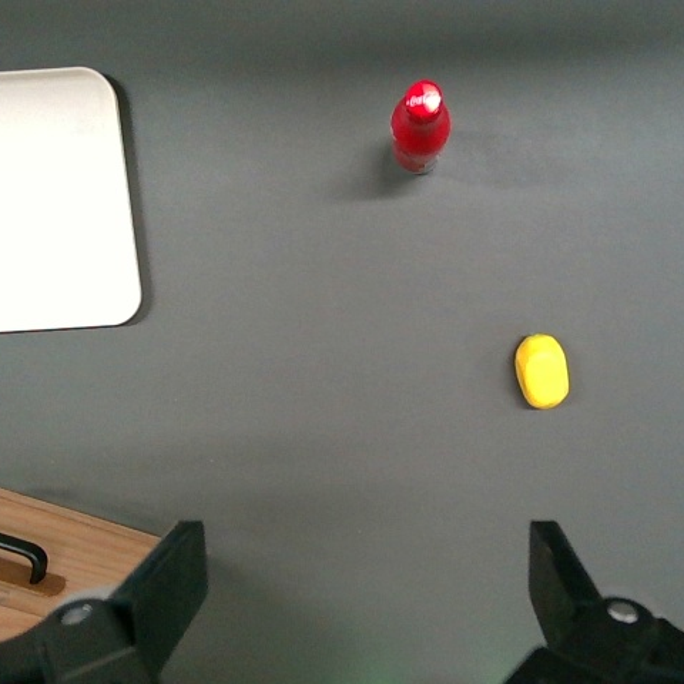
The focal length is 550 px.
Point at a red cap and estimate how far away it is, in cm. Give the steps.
Position in the image: (422, 100)
Edges: (415, 118), (432, 82)
Size in pixels = sqrt((432 - 415)^2 + (118 - 82)^2) = 40 px
True size ≈ 3.0 cm
Distance = focal length * true size / size in pixels = 550 * 3.0 / 40 = 41.2 cm
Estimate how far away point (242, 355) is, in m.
0.608
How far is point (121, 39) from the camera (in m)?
0.560
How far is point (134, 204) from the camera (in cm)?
58.4
